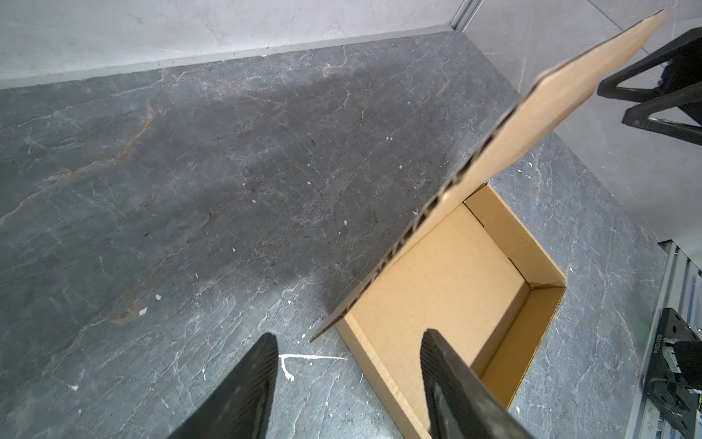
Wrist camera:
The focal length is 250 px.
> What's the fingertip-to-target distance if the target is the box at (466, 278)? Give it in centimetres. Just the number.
29.8
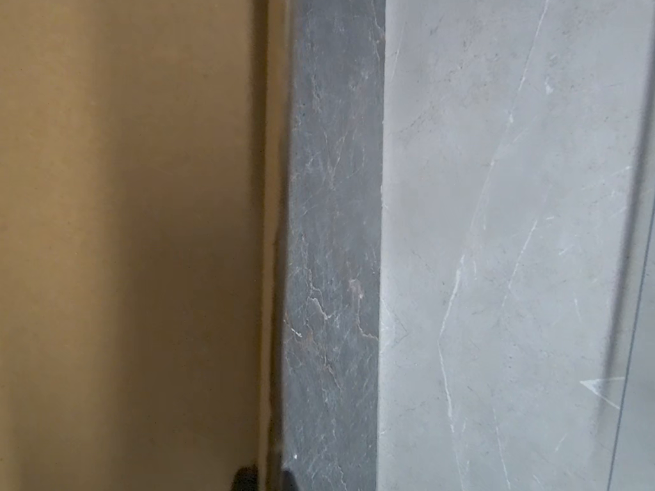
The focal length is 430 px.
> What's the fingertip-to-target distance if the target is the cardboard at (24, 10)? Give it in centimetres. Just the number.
11.5
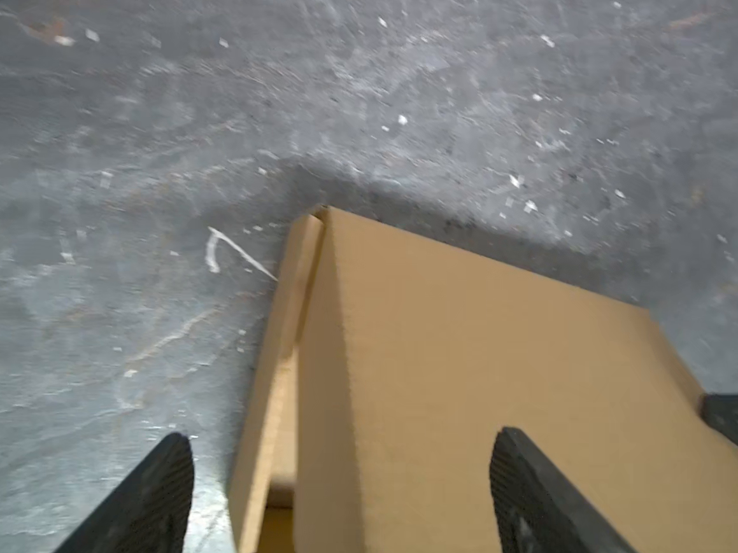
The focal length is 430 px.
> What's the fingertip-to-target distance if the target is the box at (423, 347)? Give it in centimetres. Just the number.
9.4
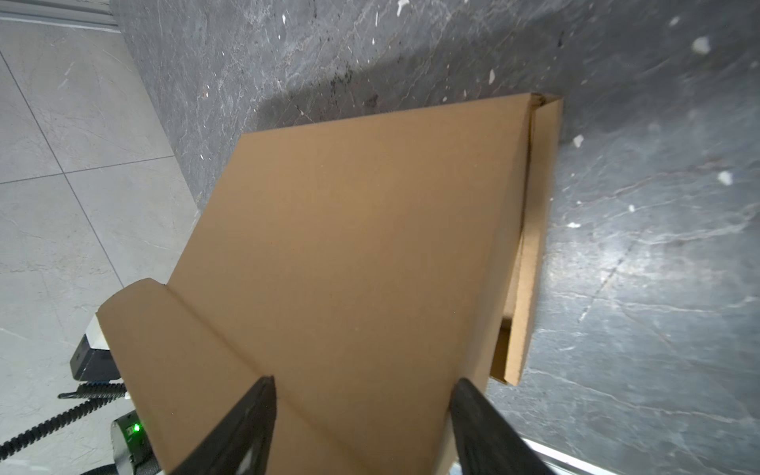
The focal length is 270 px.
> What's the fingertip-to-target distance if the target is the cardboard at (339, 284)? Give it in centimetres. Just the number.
5.0
